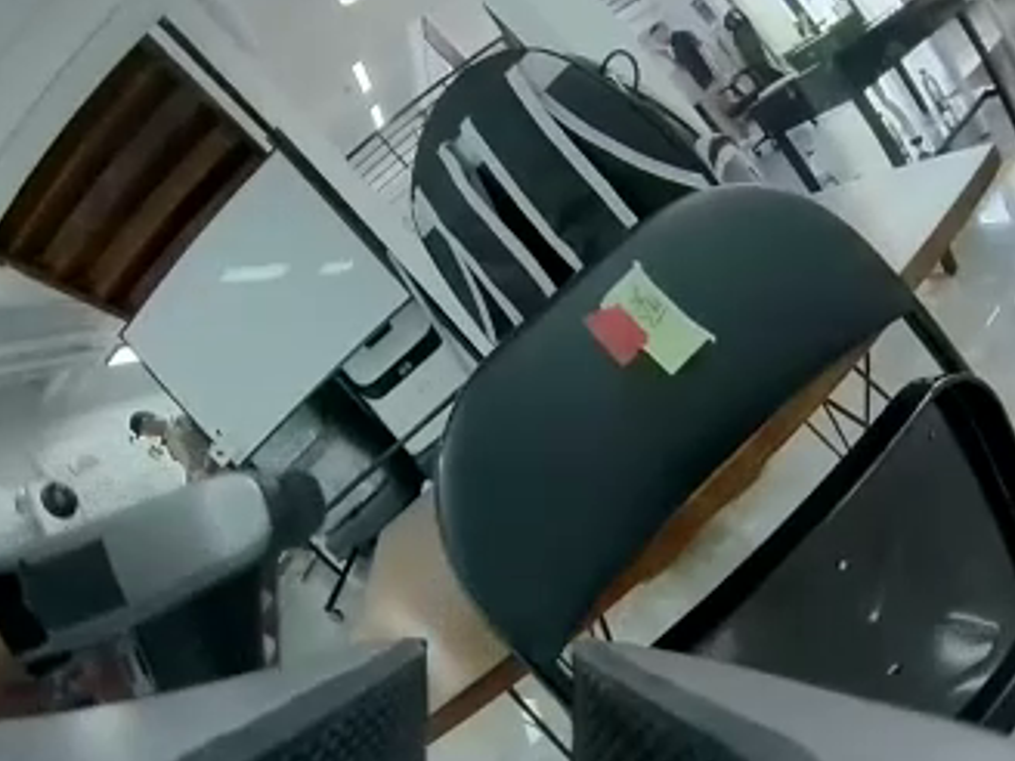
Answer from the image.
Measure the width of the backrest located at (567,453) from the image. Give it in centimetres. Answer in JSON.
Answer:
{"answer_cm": 17.8}
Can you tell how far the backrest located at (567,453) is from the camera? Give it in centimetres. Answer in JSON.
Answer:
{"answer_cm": 33.8}
